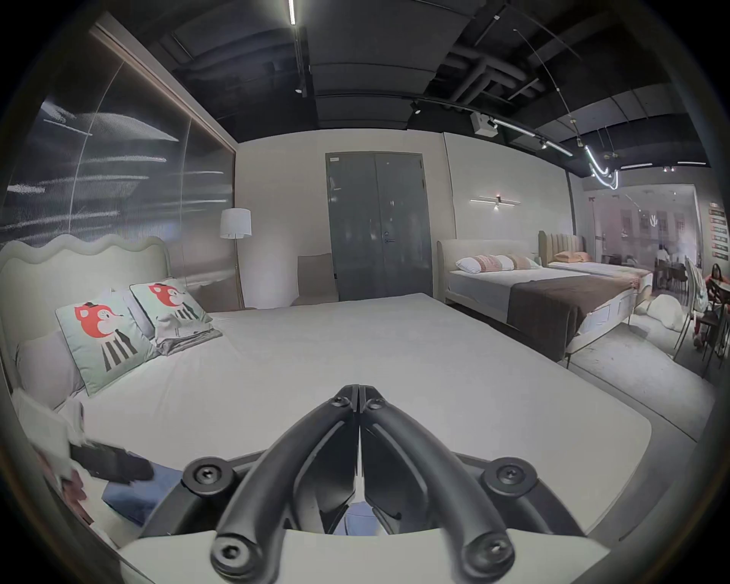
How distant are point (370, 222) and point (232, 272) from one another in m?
2.018

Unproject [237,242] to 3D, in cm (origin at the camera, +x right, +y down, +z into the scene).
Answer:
(-182.3, -72.1, 269.8)

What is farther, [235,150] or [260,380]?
[235,150]

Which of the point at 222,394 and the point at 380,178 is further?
the point at 380,178

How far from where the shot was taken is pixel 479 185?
9.727ft

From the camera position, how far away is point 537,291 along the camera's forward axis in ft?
4.346

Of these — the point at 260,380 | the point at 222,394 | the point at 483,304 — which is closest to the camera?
the point at 222,394

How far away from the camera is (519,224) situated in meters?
3.162

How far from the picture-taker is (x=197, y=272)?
5.816 ft

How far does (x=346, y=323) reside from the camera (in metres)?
0.978

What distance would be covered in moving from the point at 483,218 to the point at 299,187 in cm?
288.6

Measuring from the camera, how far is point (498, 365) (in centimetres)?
50.3

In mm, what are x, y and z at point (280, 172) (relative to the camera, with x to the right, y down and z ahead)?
(-1204, -1719, 2624)

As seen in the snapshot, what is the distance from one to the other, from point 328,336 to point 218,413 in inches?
20.15

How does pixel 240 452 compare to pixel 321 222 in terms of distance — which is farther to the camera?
pixel 321 222

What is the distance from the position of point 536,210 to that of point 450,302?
2764 mm

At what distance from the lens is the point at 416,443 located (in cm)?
6.2

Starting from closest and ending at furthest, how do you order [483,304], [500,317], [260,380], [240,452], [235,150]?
[240,452], [260,380], [500,317], [483,304], [235,150]

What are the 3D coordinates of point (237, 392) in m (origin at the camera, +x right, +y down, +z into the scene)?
(-0.328, 0.255, 0.456)

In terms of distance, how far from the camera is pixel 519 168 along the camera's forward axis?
298.8cm

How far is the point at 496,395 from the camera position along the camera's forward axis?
0.386 m

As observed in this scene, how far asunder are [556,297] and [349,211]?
2.595 meters

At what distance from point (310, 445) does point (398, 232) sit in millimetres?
3105
